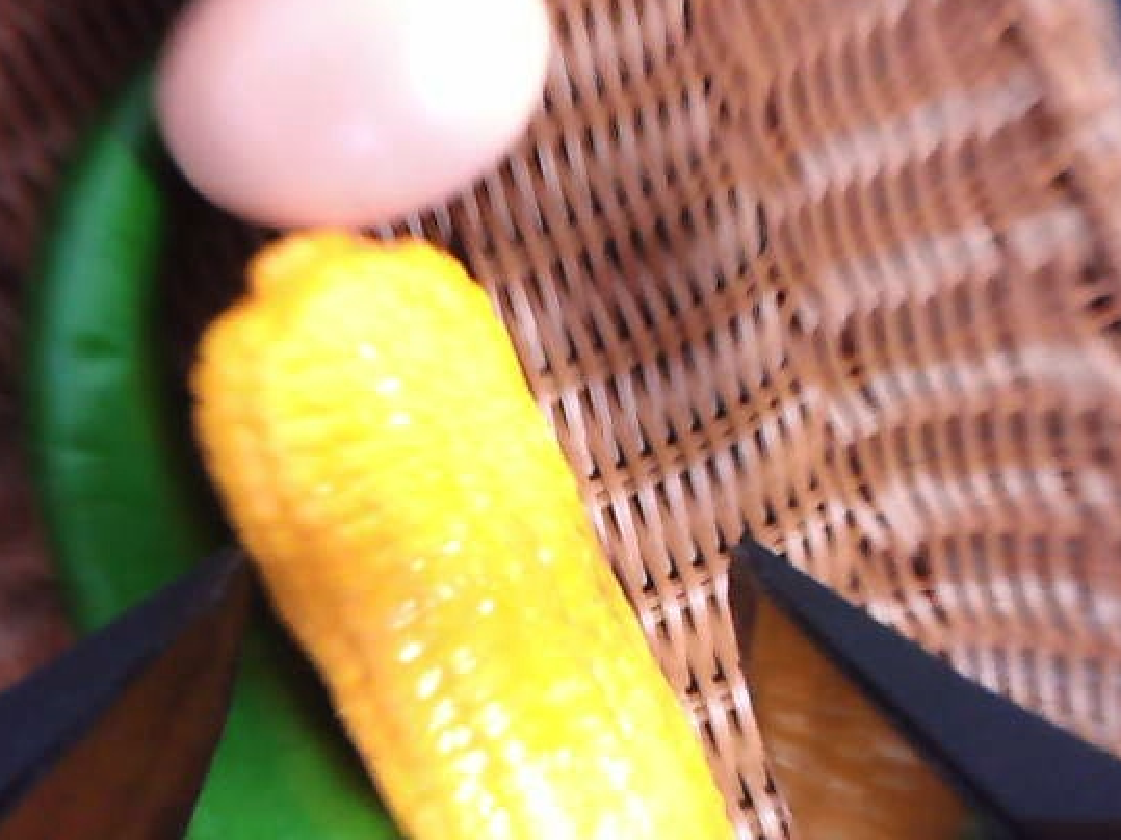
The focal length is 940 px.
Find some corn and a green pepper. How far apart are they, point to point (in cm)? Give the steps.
Corn: at (400, 491), depth: about 12.9 cm
Green pepper: at (127, 512), depth: about 13.9 cm
Difference across the image: about 4.1 cm
Depth difference = 13.9 - 12.9 = 1.0 cm
Total distance = sqrt(difference across the image^2 + depth difference^2) = sqrt(4.1^2 + 1.0^2) = 4.2 cm
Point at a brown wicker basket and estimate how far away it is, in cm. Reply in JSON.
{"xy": [805, 238], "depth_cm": 18.4}
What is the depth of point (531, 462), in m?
0.135
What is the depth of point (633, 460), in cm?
18.3
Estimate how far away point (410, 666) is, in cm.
12.7
